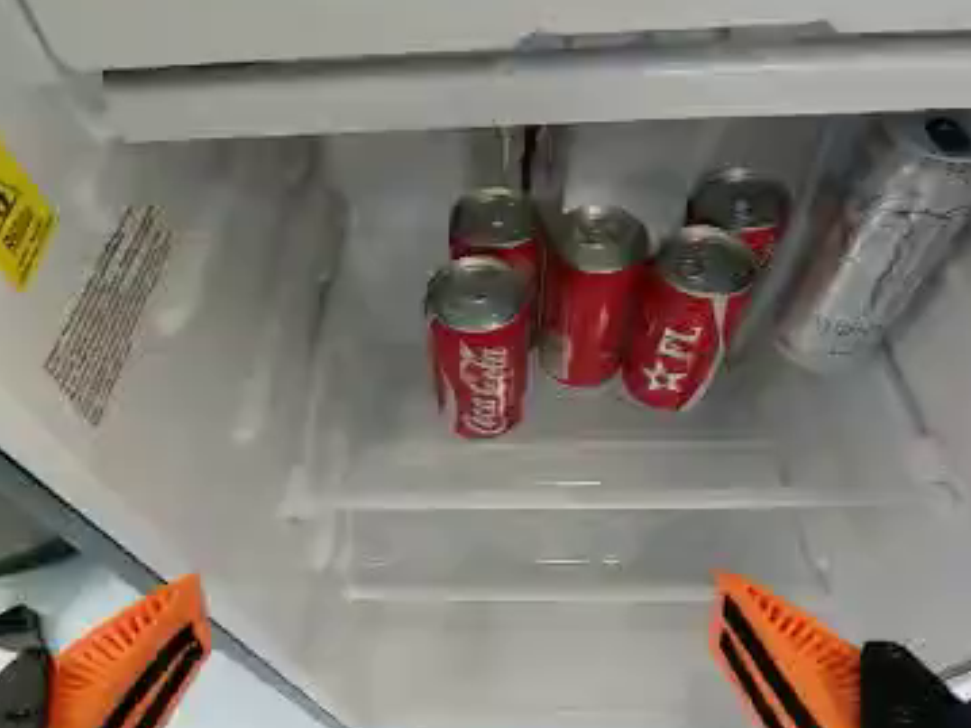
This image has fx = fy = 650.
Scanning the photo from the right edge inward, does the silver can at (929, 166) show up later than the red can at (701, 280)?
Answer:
no
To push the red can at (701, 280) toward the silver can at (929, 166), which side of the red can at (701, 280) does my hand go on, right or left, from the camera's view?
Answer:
left
